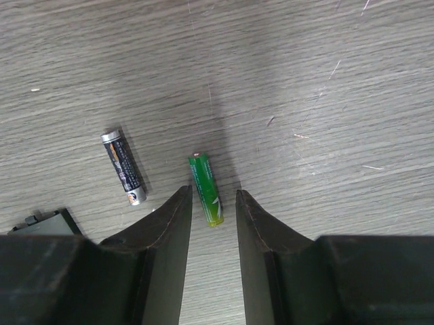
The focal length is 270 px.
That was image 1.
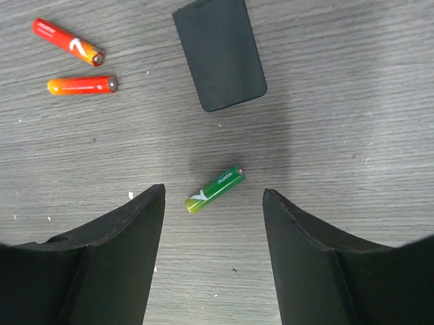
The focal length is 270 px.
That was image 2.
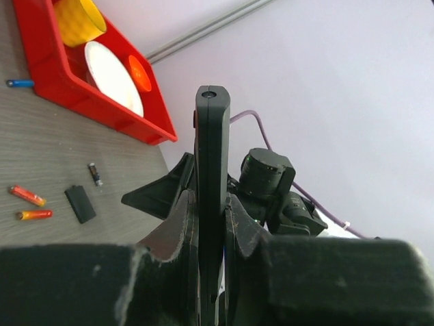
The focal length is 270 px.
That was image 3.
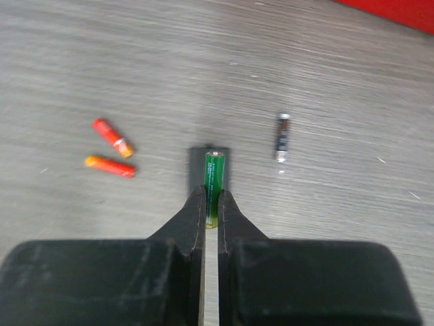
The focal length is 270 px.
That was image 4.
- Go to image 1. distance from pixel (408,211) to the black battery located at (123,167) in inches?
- 7 inches
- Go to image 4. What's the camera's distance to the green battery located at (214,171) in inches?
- 5 inches
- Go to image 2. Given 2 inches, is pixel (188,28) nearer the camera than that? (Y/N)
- N
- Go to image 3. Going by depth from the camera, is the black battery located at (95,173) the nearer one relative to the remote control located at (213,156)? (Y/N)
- N
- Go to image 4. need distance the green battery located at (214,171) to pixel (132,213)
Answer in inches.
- 5 inches
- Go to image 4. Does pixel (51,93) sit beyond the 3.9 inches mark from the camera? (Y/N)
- Y
